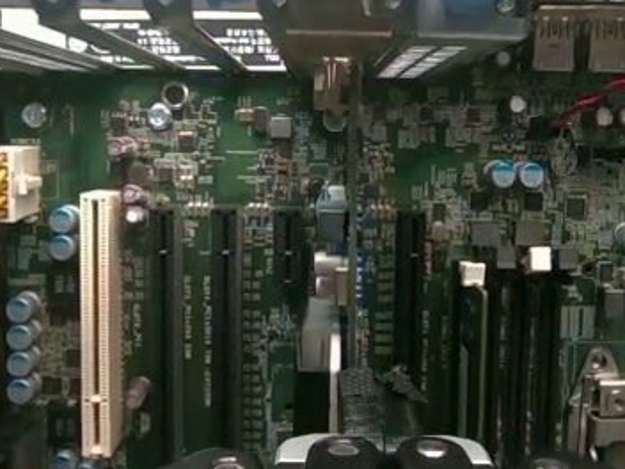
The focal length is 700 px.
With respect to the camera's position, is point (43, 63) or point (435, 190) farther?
point (435, 190)

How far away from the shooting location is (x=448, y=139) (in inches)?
9.17

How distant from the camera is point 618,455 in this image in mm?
245

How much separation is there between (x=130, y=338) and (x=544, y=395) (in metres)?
0.143

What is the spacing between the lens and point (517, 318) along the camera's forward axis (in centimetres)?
23.7

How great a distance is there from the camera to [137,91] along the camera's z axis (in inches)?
9.13

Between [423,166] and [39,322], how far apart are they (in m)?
0.139

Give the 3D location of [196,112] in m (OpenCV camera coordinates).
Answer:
(-0.039, -0.041, 0.233)

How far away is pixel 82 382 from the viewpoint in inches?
9.11

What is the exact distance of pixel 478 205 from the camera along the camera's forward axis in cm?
23.6

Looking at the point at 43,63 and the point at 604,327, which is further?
the point at 604,327

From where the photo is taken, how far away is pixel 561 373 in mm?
243

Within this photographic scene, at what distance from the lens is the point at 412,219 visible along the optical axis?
23.3 cm

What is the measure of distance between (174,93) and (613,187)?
5.98 inches

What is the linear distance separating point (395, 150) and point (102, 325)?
112 millimetres

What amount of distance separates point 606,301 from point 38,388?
7.65 inches

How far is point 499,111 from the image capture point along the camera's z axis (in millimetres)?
231

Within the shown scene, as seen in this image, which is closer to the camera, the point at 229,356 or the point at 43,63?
the point at 43,63

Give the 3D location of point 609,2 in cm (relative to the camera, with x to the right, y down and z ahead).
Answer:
(8.5, -6.6, 19.0)

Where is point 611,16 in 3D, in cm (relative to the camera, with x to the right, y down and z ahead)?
(9.1, -6.6, 20.4)

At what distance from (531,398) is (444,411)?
3.0 cm
